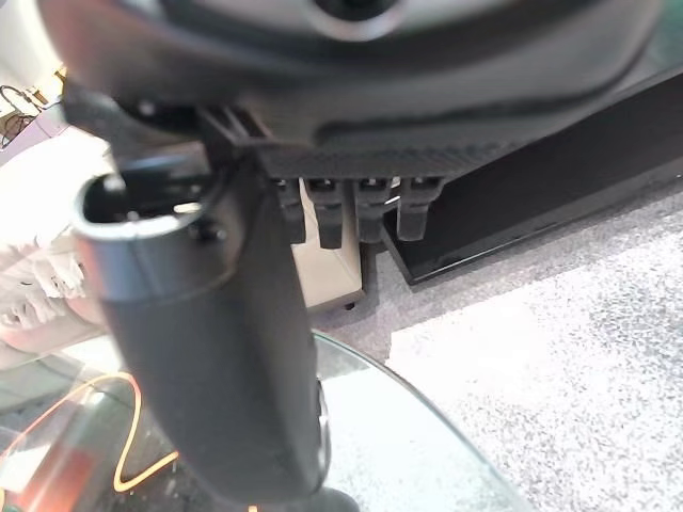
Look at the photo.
(1) Estimate the distance between the camera and pixel (571, 475).
Solution: about 333 mm
(2) Say the depth of pixel (622, 463).
Solution: about 318 mm
(3) How far back from the lens is pixel (193, 426)?
Solution: about 62 mm
(4) From where this photo was taken, how far away is pixel (271, 264)?
Solution: about 67 mm
(5) Pixel (664, 156) is how far from the camera?
Solution: about 466 mm
(6) How far does the camera sit from pixel (330, 63)?
Solution: about 46 mm
